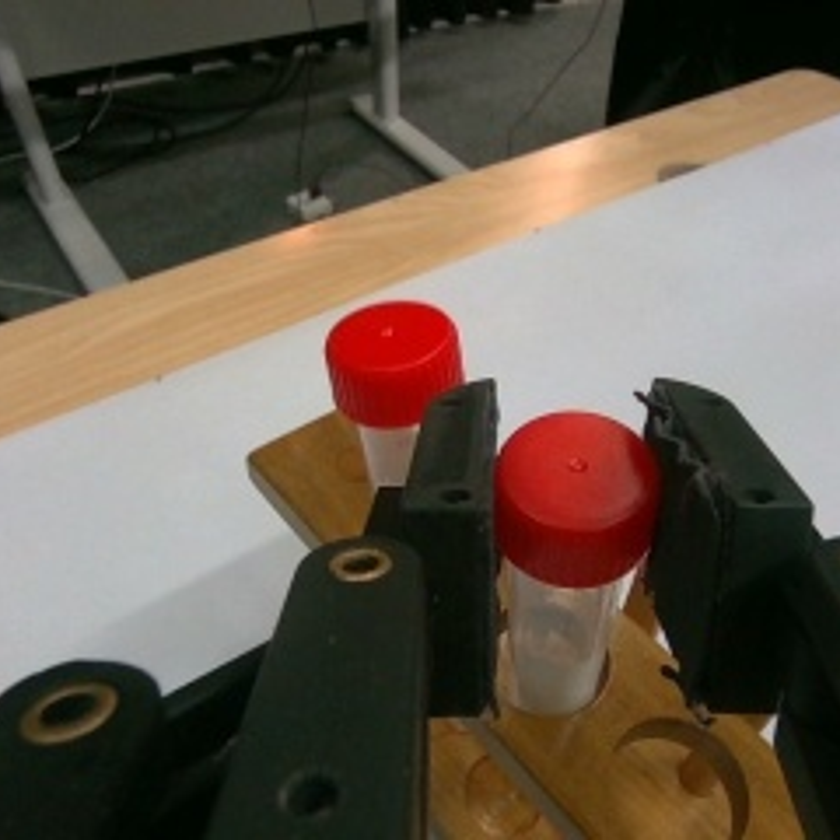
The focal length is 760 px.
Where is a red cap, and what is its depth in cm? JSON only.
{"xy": [575, 463], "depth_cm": 9.0}
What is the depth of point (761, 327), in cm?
35.2
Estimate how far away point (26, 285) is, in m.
1.335
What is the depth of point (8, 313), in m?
1.284
